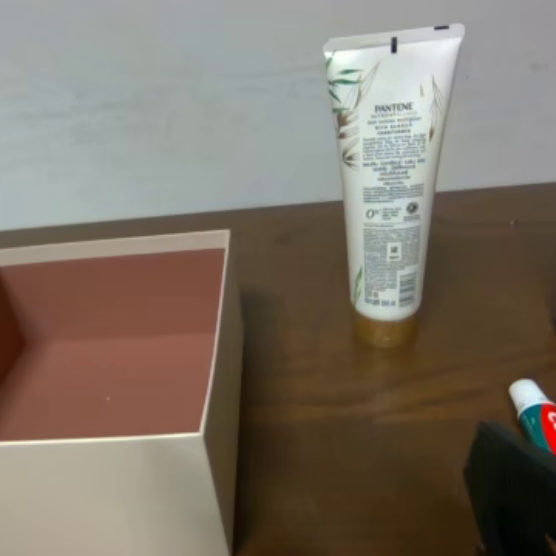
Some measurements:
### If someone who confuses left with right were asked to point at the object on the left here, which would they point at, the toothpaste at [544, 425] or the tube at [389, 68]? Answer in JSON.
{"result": "the toothpaste"}

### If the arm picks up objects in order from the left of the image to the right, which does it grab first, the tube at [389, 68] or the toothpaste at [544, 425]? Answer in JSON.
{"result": "the tube"}

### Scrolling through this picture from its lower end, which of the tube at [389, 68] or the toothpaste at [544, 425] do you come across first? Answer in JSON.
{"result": "the toothpaste"}

